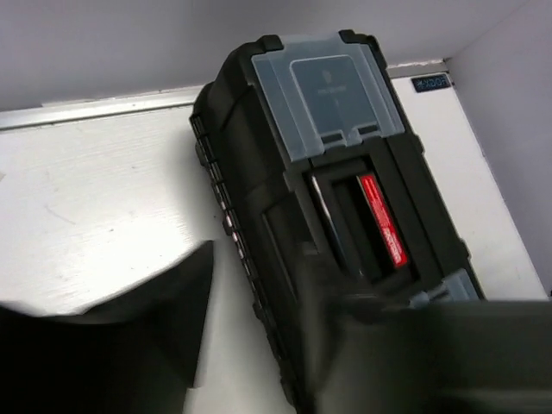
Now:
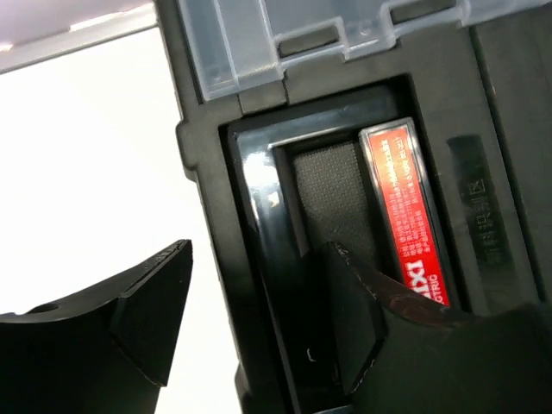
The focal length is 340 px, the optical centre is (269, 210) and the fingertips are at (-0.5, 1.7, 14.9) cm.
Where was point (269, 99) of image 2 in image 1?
[321, 162]
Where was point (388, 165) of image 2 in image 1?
[369, 189]
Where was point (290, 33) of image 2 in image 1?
[325, 134]
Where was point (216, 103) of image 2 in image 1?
[296, 164]
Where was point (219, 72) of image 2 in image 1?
[295, 150]
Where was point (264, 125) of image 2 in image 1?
[321, 172]
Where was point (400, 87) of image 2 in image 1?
[366, 159]
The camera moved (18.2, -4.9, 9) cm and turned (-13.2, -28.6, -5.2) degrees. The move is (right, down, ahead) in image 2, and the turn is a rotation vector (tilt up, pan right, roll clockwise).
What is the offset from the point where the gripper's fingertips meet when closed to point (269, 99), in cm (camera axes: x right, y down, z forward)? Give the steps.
Match in image 1: (321, 162)
Lens distortion: small
Without the rotation = (321, 162) rotated by (13.2, 28.6, 5.2) degrees = (552, 68)
Parallax in x = 552 - 269 = 283 px
Pixels from centre = 552 - 269 = 283 px
Depth = (focal length * move right - pixels from centre * move ahead) / parallax = (340 * 18.2 - 283 * 9) / 283 = (6188 - 2547) / 283 = 3641 / 283 = 12.9 cm
Right of the camera = (x - centre x) * depth / focal length = (269 - 269) * 12.9 / 340 = 0.0 cm
Down from the camera = (y - centre y) * depth / focal length = (99 - 210) * 12.9 / 340 = -4.2 cm
From the fingertips = (right, down, depth) - fingertips = (0.0, -4.2, 12.9) - (-0.5, 1.7, 14.9) = (0.5, -5.9, -2.0) cm
Between the fingers? no
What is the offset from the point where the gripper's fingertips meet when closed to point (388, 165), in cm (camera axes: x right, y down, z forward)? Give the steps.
Match in image 1: (369, 189)
Lens distortion: small
Without the rotation = (369, 189) rotated by (13.2, 28.6, 5.2) degrees = (629, 106)
Parallax in x = 629 - 388 = 241 px
Pixels from centre = 629 - 269 = 360 px
Depth = (focal length * move right - pixels from centre * move ahead) / parallax = (340 * 18.2 - 360 * 9) / 241 = (6188 - 3240) / 241 = 2948 / 241 = 12.2 cm
Right of the camera = (x - centre x) * depth / focal length = (388 - 269) * 12.2 / 340 = 4.3 cm
Down from the camera = (y - centre y) * depth / focal length = (165 - 210) * 12.2 / 340 = -1.6 cm
From the fingertips = (right, down, depth) - fingertips = (4.3, -1.6, 12.2) - (-0.5, 1.7, 14.9) = (4.8, -3.3, -2.7) cm
Between the fingers? no
